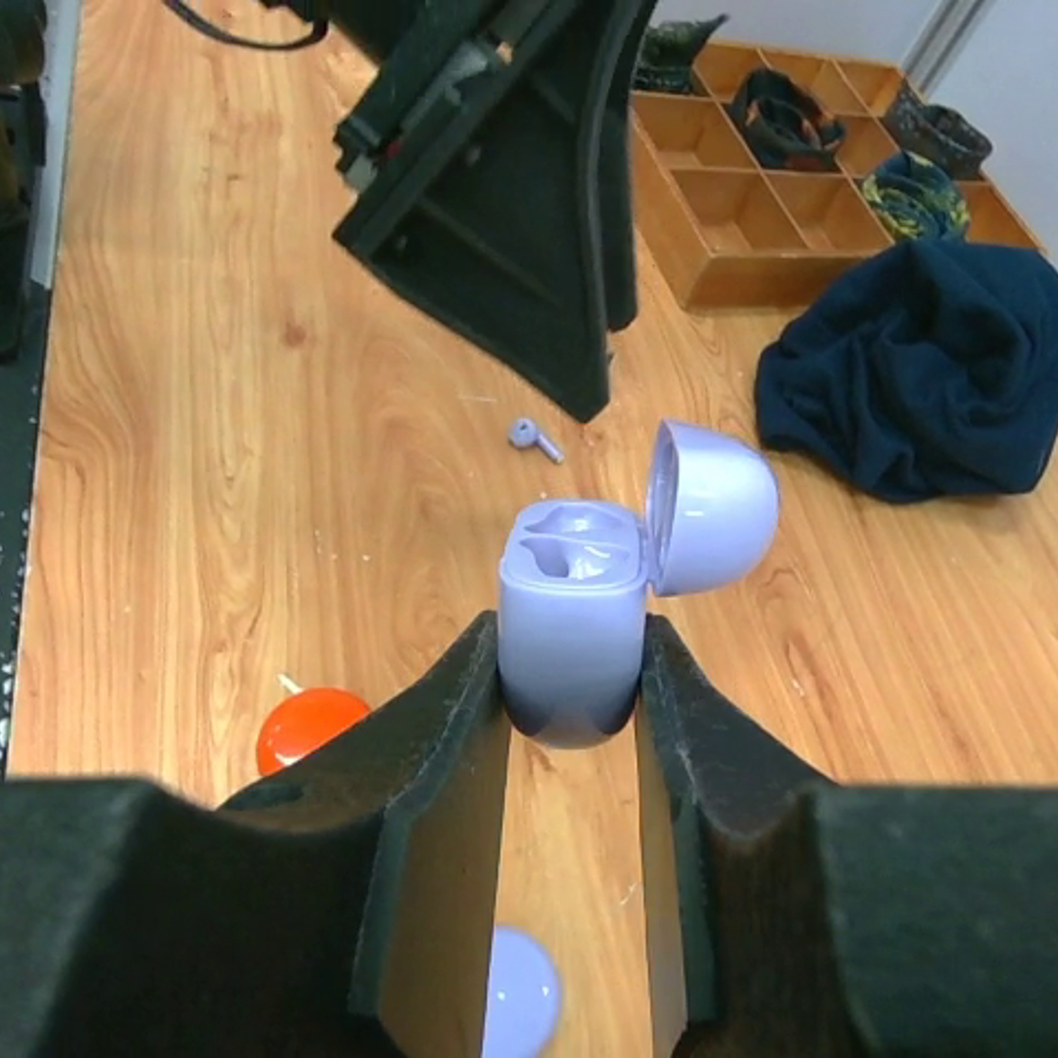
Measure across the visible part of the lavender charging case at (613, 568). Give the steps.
Real size ~ 4.8 cm
Edges: (504, 700), (724, 435)
Apparent size = sqrt((724 - 504)**2 + (700 - 435)**2) = 344 px
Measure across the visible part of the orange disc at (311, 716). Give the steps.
Real size ~ 4.1 cm
Edges: (257, 752), (349, 692)
Apparent size = sqrt((349 - 257)**2 + (752 - 692)**2) = 110 px
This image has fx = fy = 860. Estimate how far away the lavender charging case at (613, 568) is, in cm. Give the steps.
Distance from the camera = focal length * real size / apparent size = 860 * 4.8 / 344 = 12.0 cm
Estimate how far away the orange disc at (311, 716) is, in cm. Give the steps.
Distance from the camera = focal length * real size / apparent size = 860 * 4.1 / 110 = 32.1 cm
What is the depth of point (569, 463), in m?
0.485
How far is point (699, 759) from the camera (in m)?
0.085
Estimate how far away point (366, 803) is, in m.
0.070
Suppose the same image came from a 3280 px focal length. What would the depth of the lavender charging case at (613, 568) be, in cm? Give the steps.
Distance from the camera = focal length * real size / apparent size = 3280 * 4.8 / 344 = 45.8 cm
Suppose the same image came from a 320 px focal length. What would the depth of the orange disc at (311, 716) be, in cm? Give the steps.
Distance from the camera = focal length * real size / apparent size = 320 * 4.1 / 110 = 11.9 cm
